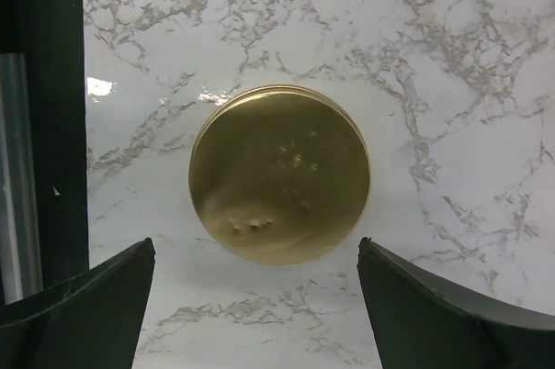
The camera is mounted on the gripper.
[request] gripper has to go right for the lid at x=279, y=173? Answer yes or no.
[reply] yes
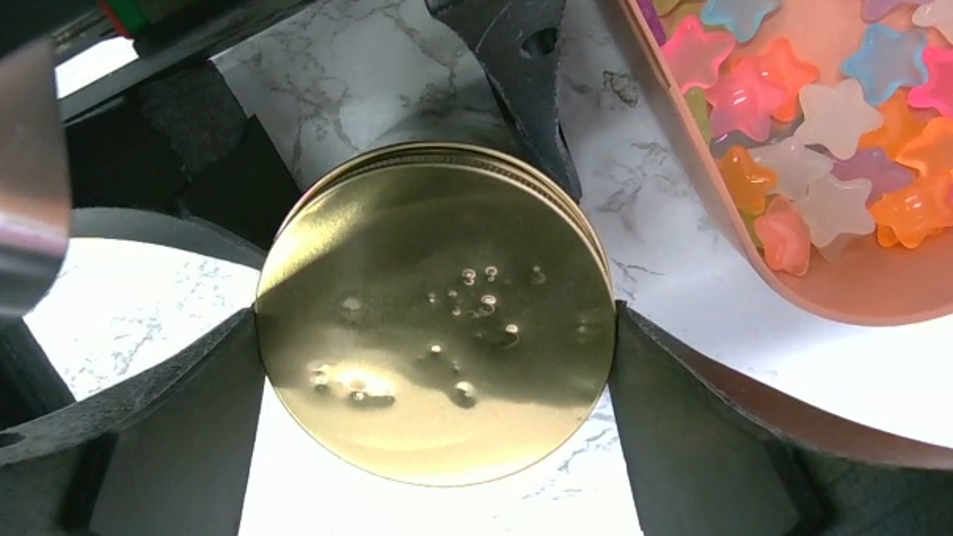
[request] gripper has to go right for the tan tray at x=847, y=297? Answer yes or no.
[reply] yes
